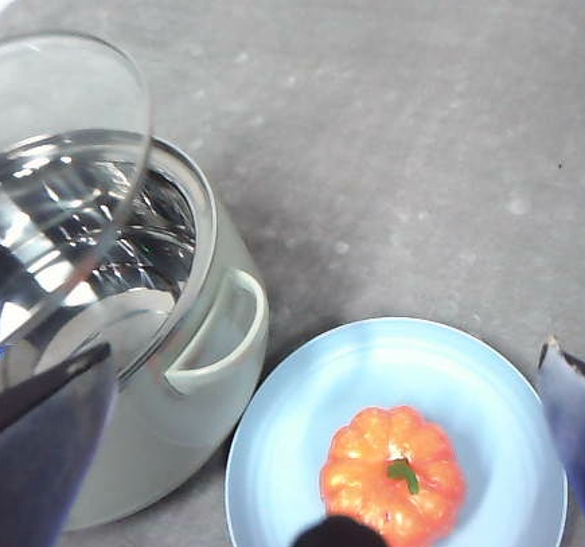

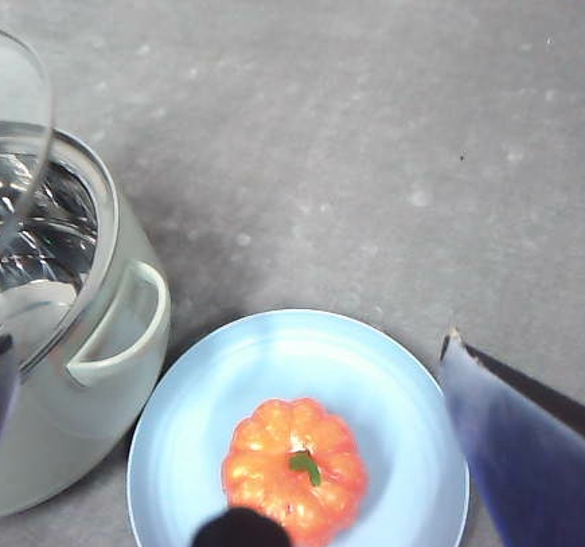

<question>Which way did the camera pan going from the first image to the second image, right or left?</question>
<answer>right</answer>
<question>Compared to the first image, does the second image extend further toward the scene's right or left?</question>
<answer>right</answer>
